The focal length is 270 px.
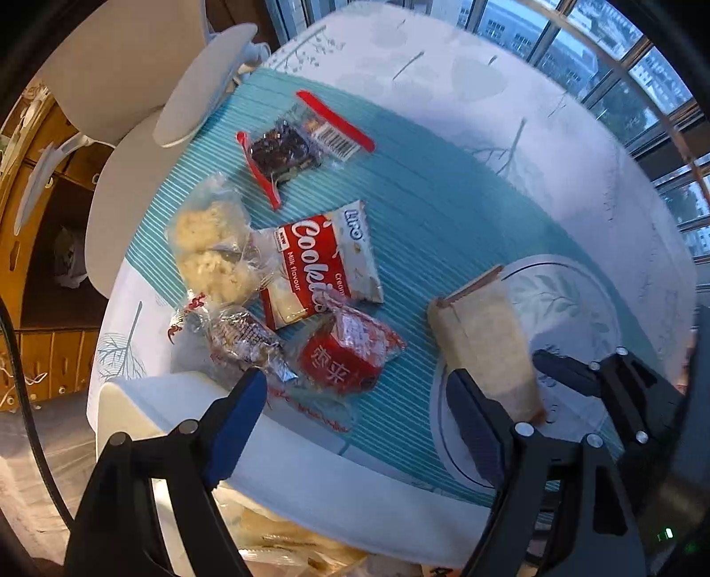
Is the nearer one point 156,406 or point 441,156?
point 156,406

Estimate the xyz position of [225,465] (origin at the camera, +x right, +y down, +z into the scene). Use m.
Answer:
(-0.040, 0.051, 0.067)

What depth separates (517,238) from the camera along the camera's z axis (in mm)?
175

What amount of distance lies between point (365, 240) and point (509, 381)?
135 mm

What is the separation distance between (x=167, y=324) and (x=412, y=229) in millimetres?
204

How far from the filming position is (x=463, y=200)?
178mm

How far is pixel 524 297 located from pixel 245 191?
0.731 ft

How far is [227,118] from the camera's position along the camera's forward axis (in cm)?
18.8

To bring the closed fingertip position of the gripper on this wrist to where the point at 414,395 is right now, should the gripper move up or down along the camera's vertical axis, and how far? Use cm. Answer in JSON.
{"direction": "down", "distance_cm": 2.9}

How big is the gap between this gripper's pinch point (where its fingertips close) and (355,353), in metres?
0.014

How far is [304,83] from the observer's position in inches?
7.34

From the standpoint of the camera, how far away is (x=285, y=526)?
0.451ft

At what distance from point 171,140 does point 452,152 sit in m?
0.234

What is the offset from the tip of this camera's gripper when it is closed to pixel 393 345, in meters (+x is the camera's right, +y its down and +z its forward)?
(0.024, -0.009, 0.030)

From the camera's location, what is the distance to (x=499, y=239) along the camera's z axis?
0.176m

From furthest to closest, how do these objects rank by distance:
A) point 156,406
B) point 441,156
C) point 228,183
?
point 441,156 > point 228,183 > point 156,406

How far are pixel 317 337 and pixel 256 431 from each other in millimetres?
72

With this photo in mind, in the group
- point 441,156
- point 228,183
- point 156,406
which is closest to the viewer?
point 156,406

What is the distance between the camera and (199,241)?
0.499 feet

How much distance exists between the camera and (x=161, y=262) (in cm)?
18.8

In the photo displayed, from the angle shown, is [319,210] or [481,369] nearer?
[481,369]

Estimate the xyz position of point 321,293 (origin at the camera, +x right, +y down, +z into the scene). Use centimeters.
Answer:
(-2.0, -0.5, 16.6)

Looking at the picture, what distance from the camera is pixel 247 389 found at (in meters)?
0.094

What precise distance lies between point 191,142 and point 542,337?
1.124ft

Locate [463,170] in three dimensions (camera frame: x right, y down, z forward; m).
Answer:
(0.083, -0.099, 0.178)

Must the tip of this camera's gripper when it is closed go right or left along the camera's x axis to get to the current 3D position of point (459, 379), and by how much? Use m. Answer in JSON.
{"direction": "right", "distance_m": 0.042}

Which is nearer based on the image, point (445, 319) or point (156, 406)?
point (156, 406)
